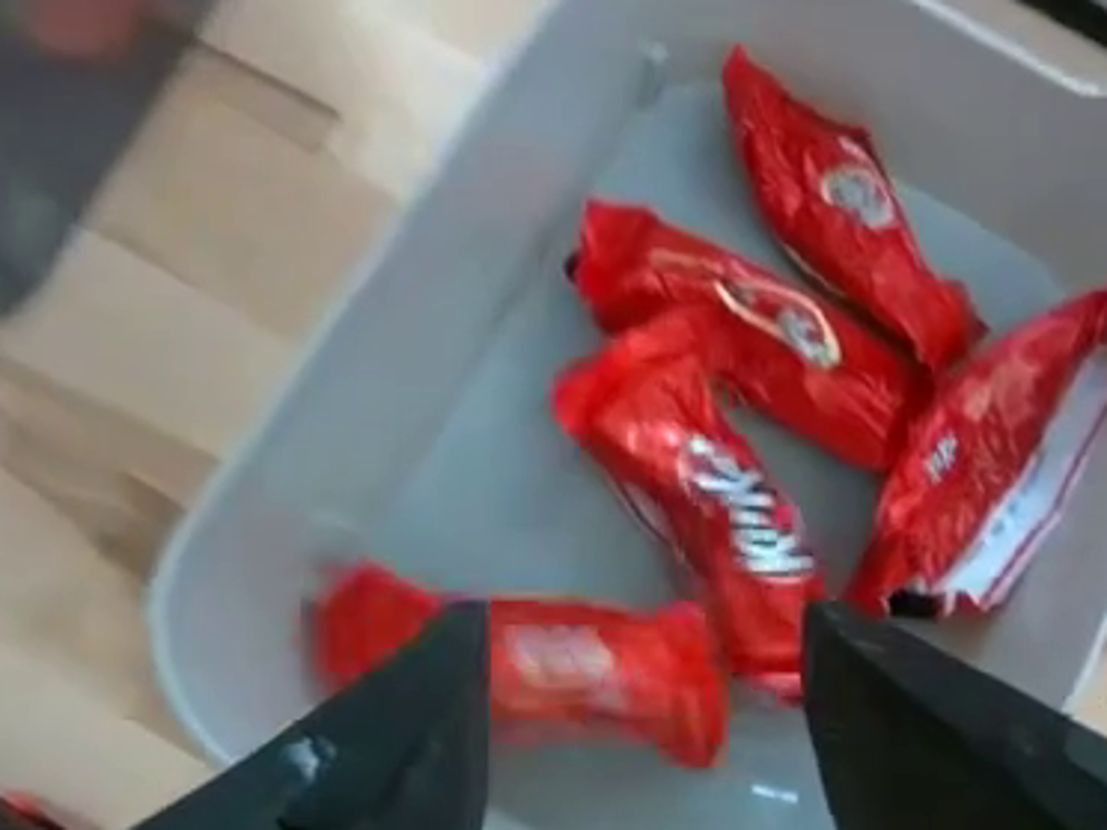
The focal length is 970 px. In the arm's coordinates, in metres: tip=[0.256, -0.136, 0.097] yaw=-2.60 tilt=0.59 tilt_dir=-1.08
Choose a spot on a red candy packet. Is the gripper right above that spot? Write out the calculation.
Red candy packet: at (602, 670)
Spot straight below the gripper: (623, 675)
Gap right in the picture ≈ -0.004 m
Gap up in the picture ≈ 0.001 m
Picture right, in the arm's axes = (cos(yaw), sin(yaw)) = (cos(-2.60), sin(-2.60)) = (-0.857, -0.516)
Picture up, in the arm's axes = (-sin(yaw), cos(yaw)) = (0.516, -0.857)
Move = gap right · picture right + gap up · picture up = -0.004 · (-0.857, -0.516) + 0.001 · (0.516, -0.857) = (0.004, 0.001) m
New position = tip + move = (0.256, -0.136) + (0.004, 0.001) = (0.260, -0.135) m
Distance to move = √(0.004² + 0.001²) = 0.004 m
Lined up (within 0.02 m)? 0.004 < 0.02, so yes
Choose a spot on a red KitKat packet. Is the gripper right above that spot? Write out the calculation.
Red KitKat packet: at (796, 355)
Spot straight below the gripper: (623, 675)
Gap right in the picture ≈ 0.038 m
Gap up in the picture ≈ 0.068 m
Picture right, in the arm's axes = (cos(yaw), sin(yaw)) = (cos(-2.60), sin(-2.60)) = (-0.857, -0.516)
Picture up, in the arm's axes = (-sin(yaw), cos(yaw)) = (0.516, -0.857)
Move = gap right · picture right + gap up · picture up = 0.038 · (-0.857, -0.516) + 0.068 · (0.516, -0.857) = (0.003, -0.078) m
New position = tip + move = (0.256, -0.136) + (0.003, -0.078) = (0.259, -0.214) m
Distance to move = √(0.003² + (-0.078)²) = 0.078 m
Lined up (within 0.02 m)? 0.078 ≥ 0.02, so no
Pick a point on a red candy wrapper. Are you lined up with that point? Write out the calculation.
Red candy wrapper: at (819, 182)
Spot straight below the gripper: (623, 675)
Gap right in the picture ≈ 0.046 m
Gap up in the picture ≈ 0.109 m
Picture right, in the arm's axes = (cos(yaw), sin(yaw)) = (cos(-2.60), sin(-2.60)) = (-0.857, -0.516)
Picture up, in the arm's axes = (-sin(yaw), cos(yaw)) = (0.516, -0.857)
Move = gap right · picture right + gap up · picture up = 0.046 · (-0.857, -0.516) + 0.109 · (0.516, -0.857) = (0.017, -0.117) m
New position = tip + move = (0.256, -0.136) + (0.017, -0.117) = (0.273, -0.253) m
Distance to move = √(0.017² + (-0.117)²) = 0.118 m
Lined up (within 0.02 m)? 0.118 ≥ 0.02, so no
